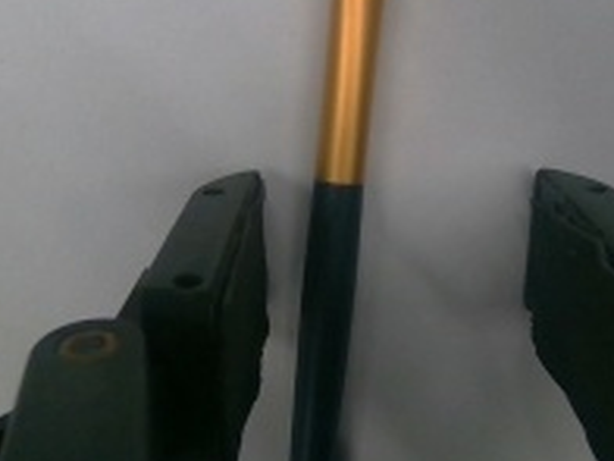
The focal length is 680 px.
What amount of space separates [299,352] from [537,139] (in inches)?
1.91

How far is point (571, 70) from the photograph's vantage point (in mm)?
100

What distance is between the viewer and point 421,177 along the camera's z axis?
0.105 m

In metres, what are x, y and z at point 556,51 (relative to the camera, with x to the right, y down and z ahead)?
(0.038, -0.027, 0.100)

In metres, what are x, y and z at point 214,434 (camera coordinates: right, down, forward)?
(-0.009, 0.020, 0.069)

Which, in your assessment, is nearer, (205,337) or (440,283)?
(205,337)

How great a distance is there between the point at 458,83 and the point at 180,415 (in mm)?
63

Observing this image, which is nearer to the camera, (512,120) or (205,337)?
(205,337)

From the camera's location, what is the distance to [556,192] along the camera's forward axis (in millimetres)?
86

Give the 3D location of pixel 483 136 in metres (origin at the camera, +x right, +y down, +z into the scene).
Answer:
(0.027, -0.015, 0.103)

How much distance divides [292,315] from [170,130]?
0.035 meters

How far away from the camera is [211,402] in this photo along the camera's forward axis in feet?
0.224

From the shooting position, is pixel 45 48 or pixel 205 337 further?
pixel 45 48

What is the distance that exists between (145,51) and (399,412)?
0.233 feet

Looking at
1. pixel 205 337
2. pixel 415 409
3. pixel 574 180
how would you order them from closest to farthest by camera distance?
pixel 205 337 < pixel 574 180 < pixel 415 409

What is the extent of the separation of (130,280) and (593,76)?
7.9cm

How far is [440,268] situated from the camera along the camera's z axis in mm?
109

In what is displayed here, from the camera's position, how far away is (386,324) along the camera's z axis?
4.40 inches

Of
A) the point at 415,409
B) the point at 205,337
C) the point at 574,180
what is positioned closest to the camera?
the point at 205,337

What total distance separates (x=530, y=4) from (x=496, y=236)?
3.6cm

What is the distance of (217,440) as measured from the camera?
0.070 meters

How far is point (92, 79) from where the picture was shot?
103mm

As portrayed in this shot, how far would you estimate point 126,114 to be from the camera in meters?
0.104
